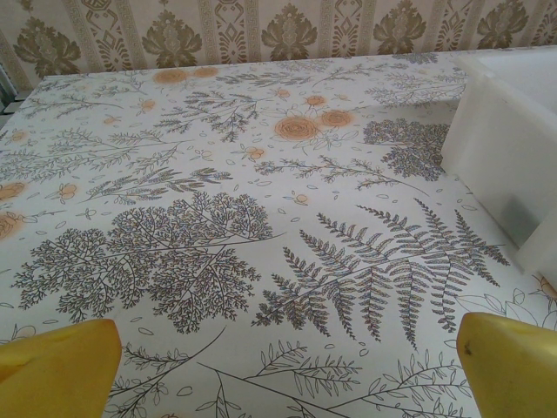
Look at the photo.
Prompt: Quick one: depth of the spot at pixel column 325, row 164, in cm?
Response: 27.4 centimetres

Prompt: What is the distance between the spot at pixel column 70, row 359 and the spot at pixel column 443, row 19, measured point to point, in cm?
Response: 51.2 centimetres

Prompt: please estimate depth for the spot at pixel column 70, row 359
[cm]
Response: 7.6 centimetres

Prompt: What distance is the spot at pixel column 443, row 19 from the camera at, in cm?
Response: 42.6 centimetres

